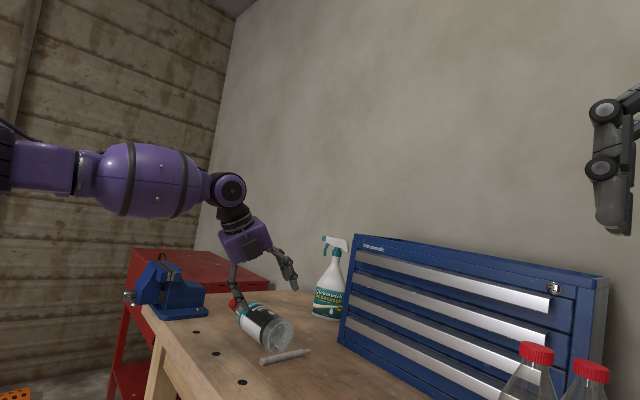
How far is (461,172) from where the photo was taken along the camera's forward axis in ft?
2.93

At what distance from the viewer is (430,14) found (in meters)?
1.06

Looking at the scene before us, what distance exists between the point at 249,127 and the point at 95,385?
1.83m

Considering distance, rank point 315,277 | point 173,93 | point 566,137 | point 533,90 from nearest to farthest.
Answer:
1. point 566,137
2. point 533,90
3. point 315,277
4. point 173,93

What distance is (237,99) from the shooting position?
2.16 m

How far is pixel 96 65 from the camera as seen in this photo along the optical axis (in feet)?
6.09

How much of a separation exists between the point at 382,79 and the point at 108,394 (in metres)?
2.12

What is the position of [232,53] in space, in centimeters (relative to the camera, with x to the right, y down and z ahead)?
(-69.4, -116.2, 237.4)

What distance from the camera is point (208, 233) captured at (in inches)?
85.12

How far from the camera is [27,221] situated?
1.70 metres

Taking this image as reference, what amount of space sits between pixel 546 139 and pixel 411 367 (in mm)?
642

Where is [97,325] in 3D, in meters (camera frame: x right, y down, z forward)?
(-1.444, 0.814, 1.942)

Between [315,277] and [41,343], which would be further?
[41,343]

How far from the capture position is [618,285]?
0.62m

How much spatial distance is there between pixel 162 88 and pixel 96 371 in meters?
1.93

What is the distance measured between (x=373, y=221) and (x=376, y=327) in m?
0.45

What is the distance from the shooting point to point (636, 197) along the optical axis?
2.032 ft

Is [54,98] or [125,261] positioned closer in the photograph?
[54,98]

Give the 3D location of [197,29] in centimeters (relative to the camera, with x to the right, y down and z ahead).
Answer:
(-91.7, -127.6, 224.0)

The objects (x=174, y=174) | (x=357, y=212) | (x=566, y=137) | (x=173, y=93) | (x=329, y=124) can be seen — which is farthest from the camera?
(x=173, y=93)

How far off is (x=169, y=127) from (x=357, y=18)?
1519 mm

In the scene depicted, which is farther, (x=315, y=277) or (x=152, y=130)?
(x=152, y=130)

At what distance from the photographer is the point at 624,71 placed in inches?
26.14
